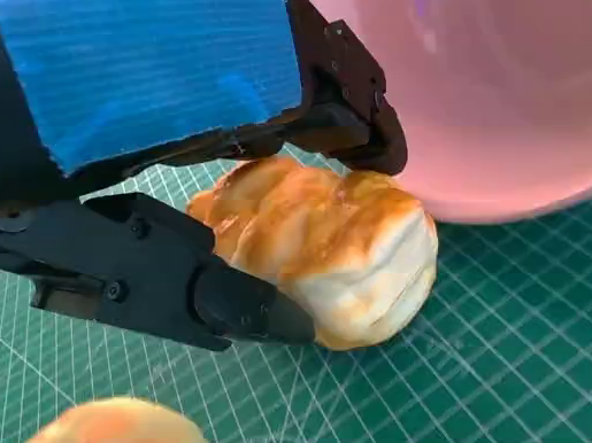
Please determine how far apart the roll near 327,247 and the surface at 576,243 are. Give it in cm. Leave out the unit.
9.5
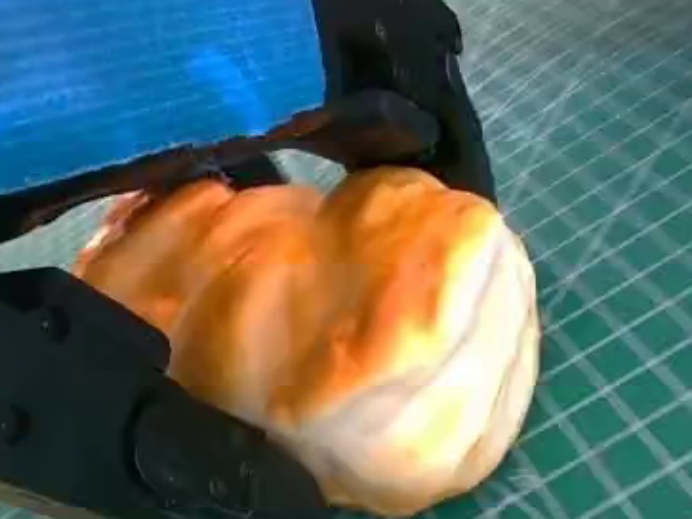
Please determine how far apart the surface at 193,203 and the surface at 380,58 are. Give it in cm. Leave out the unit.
3.9
